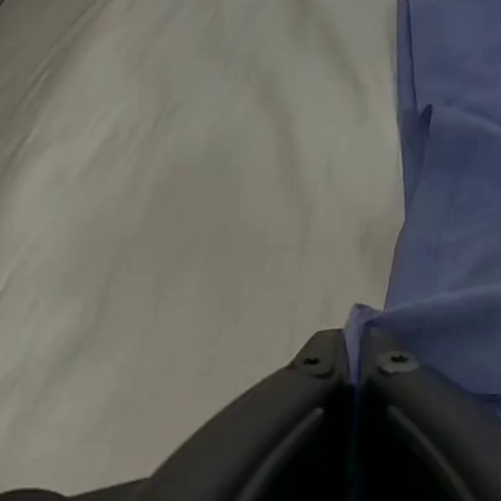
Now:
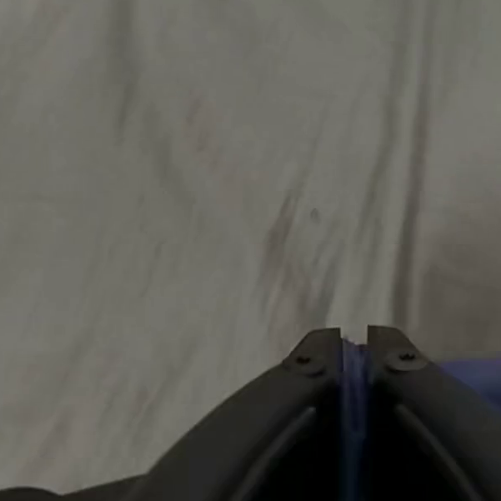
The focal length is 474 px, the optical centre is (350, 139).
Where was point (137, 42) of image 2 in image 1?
[306, 186]
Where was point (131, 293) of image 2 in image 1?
hidden
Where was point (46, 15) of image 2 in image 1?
[214, 159]
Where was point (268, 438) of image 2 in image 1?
on the gripper
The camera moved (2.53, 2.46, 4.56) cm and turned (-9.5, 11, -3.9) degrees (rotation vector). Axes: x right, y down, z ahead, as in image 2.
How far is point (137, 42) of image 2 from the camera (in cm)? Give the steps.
Match in image 1: (306, 186)
Lens distortion: too large to triangulate
Depth by eye ≈ 20.1 cm
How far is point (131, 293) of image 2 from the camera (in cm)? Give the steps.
Match in image 1: hidden, so can't triangulate
Depth by eye ≈ 15.5 cm
